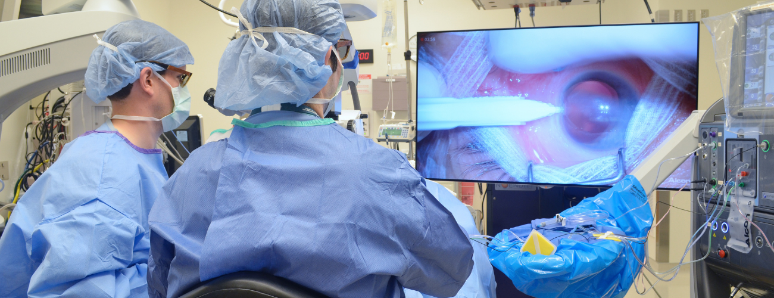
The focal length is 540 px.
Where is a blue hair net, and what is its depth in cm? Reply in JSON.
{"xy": [129, 52], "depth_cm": 159.5}
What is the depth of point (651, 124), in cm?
183.9
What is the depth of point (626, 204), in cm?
154.1
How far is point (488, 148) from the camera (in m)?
1.979
